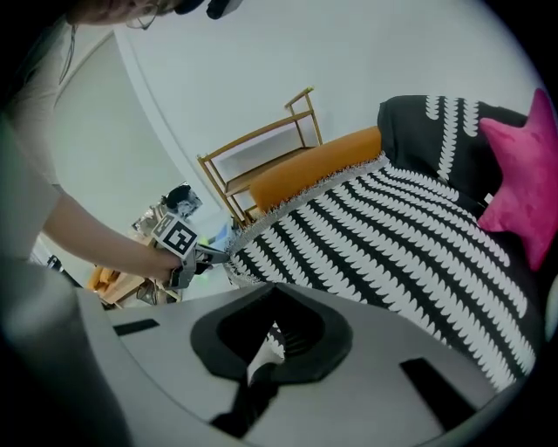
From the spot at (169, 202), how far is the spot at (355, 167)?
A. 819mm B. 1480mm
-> B. 1480mm
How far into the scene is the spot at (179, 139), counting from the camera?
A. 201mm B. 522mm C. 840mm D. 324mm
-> C. 840mm
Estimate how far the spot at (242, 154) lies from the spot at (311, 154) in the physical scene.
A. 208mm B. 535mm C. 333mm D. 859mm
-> D. 859mm
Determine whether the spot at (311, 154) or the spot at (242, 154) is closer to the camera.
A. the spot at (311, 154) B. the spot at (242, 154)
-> A. the spot at (311, 154)
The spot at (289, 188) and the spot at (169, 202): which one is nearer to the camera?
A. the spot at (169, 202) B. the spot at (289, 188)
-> B. the spot at (289, 188)
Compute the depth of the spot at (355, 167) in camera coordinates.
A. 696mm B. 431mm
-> B. 431mm
